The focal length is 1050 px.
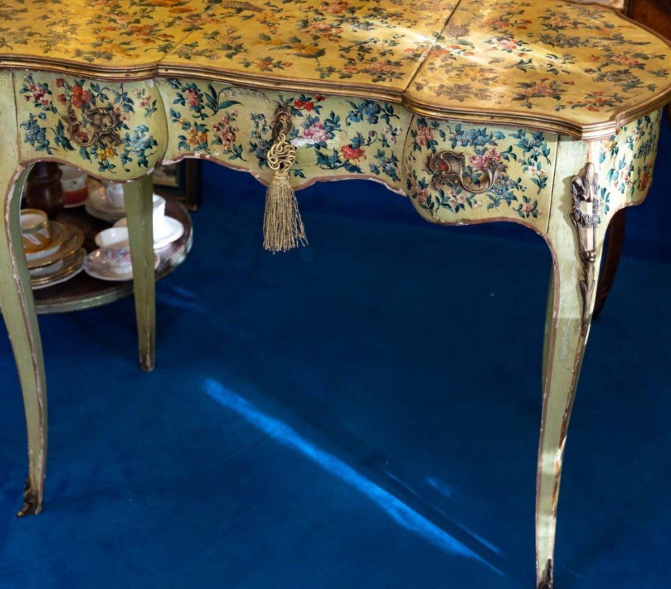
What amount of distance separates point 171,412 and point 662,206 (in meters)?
1.44

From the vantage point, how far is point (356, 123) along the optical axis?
157 centimetres

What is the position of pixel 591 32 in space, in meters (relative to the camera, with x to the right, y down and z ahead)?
(0.43, -0.44, 1.75)

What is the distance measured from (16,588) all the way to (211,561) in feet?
1.12

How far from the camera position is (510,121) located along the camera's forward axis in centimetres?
145

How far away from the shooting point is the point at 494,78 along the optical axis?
156 cm

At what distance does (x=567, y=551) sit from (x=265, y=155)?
934mm

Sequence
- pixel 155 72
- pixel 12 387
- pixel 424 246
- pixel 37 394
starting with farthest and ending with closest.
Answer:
pixel 424 246 → pixel 12 387 → pixel 37 394 → pixel 155 72

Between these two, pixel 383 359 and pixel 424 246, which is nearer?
pixel 383 359

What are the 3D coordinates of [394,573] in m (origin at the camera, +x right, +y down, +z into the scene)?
(0.11, 0.50, 1.89)

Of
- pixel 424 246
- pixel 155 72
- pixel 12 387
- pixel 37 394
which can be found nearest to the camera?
pixel 155 72

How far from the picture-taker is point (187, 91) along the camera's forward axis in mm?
1614

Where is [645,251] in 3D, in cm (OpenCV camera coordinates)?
(85, -12, 289)

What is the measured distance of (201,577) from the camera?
6.14ft

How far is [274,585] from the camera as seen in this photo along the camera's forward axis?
1.86 m

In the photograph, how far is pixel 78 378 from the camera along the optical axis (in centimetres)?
236

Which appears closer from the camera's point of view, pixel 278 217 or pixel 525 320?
pixel 278 217

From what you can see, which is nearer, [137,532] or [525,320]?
[137,532]

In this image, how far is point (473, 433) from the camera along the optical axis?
2.24 metres

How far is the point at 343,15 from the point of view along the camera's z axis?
1.79 metres

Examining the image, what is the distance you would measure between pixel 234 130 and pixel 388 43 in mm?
292

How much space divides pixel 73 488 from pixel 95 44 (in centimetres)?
89

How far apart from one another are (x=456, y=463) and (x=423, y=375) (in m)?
0.30
